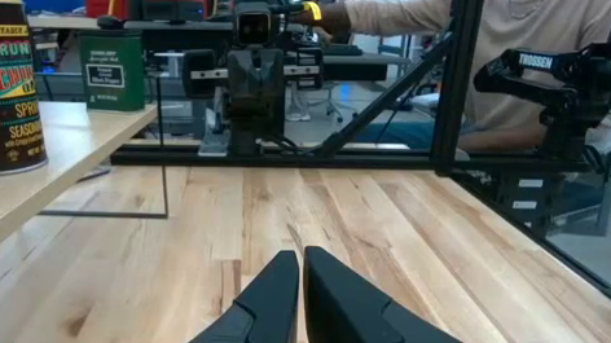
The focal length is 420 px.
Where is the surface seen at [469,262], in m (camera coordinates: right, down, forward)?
(0.182, 0.102, 0.483)

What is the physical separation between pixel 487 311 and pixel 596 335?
86mm

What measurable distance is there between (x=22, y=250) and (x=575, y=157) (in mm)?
936

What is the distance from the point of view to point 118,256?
16.92 inches

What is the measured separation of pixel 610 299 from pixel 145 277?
45.9 centimetres

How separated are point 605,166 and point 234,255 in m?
0.819

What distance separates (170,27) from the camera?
3.715 ft

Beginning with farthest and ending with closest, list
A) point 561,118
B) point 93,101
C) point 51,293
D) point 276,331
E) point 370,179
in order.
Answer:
point 561,118 > point 370,179 > point 93,101 > point 51,293 > point 276,331

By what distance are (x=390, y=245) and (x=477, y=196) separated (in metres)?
0.255

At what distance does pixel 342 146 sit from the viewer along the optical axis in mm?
783

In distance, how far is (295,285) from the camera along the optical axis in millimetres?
81

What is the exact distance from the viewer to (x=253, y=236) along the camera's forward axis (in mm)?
500

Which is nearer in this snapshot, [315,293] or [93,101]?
[315,293]

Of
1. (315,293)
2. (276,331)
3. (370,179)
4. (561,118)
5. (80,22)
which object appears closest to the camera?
(276,331)

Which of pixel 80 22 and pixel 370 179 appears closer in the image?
pixel 370 179

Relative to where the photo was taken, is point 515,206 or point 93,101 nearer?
point 93,101

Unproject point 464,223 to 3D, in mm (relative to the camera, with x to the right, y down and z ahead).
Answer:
(211, 70, 581)

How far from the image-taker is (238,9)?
22.10 inches

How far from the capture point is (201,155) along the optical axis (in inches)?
29.61

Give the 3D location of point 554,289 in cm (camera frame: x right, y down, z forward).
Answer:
(25.2, 12.0, 44.2)

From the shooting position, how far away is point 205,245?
1.541 ft

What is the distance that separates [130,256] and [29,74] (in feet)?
0.789

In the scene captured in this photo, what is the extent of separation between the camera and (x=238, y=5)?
56.6cm
